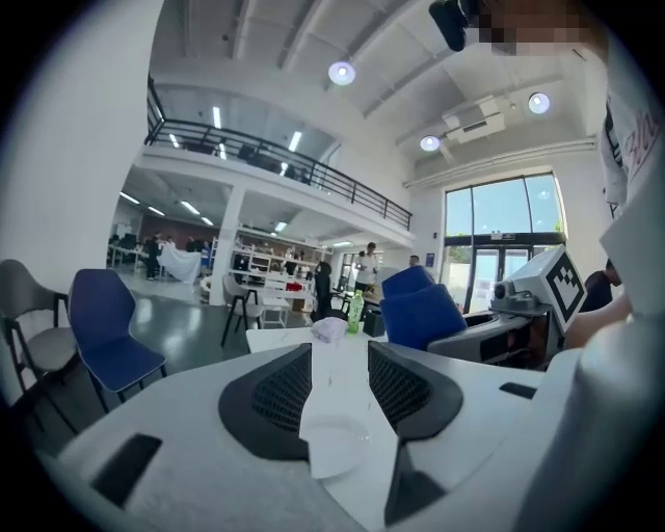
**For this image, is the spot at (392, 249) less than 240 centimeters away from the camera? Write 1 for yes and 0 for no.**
0

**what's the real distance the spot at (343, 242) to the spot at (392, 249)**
Just about 186 centimeters.

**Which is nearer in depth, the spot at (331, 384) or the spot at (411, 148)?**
The spot at (331, 384) is nearer the lens.

